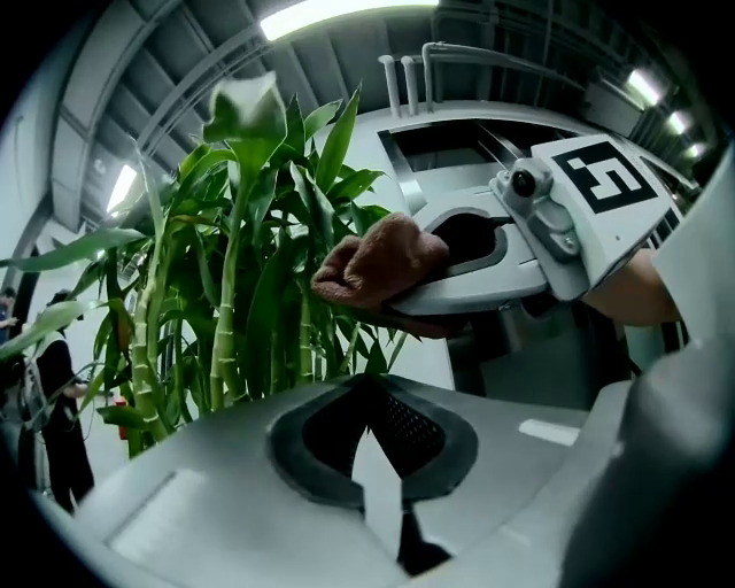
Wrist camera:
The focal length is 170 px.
**Check which of the point at (442, 190) and the point at (272, 350) is farther from the camera.**
I think the point at (442, 190).

**camera distance: the point at (295, 351) less than the point at (495, 148)? Reply YES or NO.**
YES.

**How far off is the point at (442, 190) from the point at (404, 256)? Report lengths in cm.**
Approximately 91.8 cm.

**Compared with the point at (404, 256), is the point at (257, 159) closer to the camera? Reply YES or NO.**
NO.

